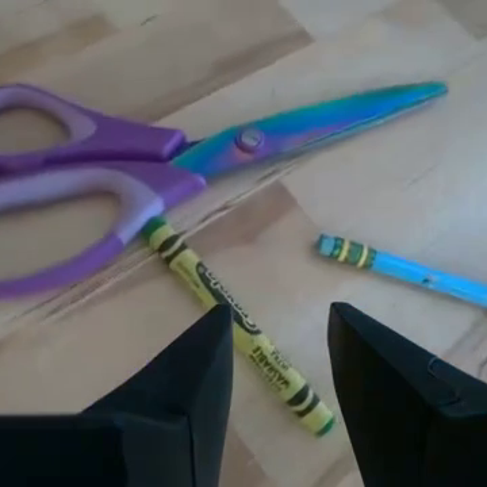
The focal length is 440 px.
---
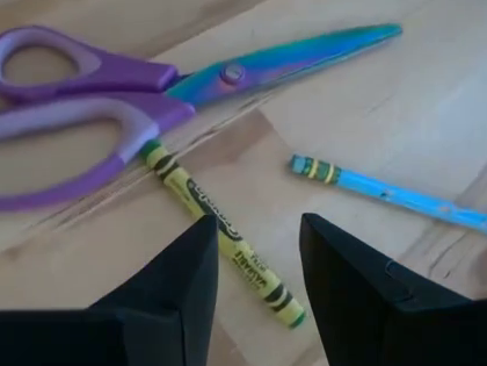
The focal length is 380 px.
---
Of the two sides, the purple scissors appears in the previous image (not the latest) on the left.
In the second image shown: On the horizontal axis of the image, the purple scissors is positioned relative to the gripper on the left.
